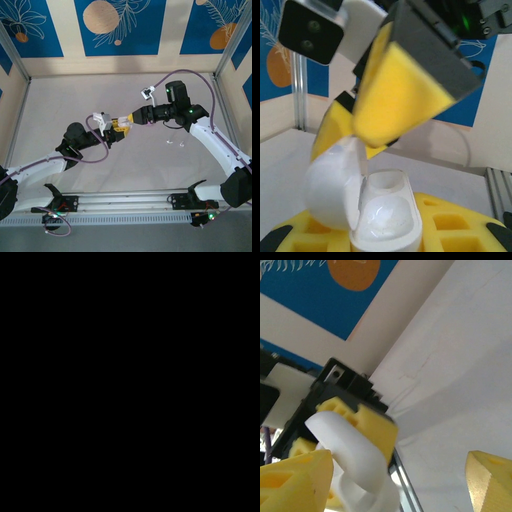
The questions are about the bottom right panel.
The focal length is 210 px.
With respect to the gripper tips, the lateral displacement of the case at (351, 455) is 2.1 centimeters to the left.
